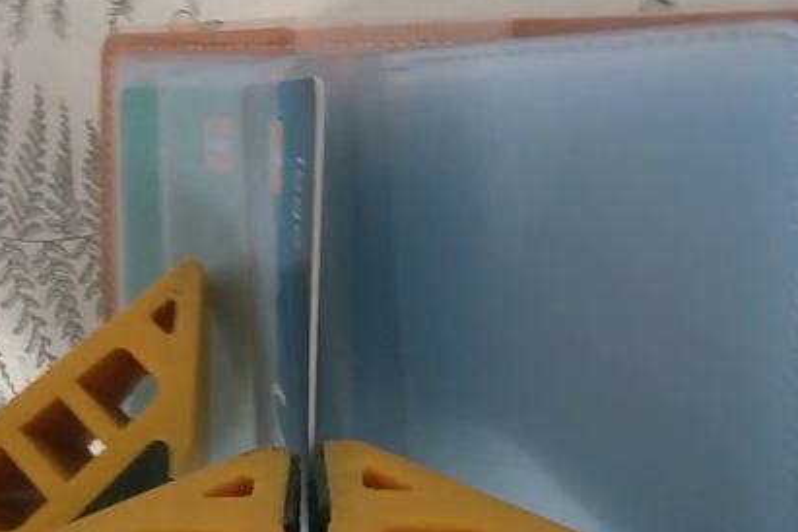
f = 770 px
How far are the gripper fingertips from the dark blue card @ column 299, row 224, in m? approx 0.038 m
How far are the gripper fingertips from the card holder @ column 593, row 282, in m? approx 0.044 m
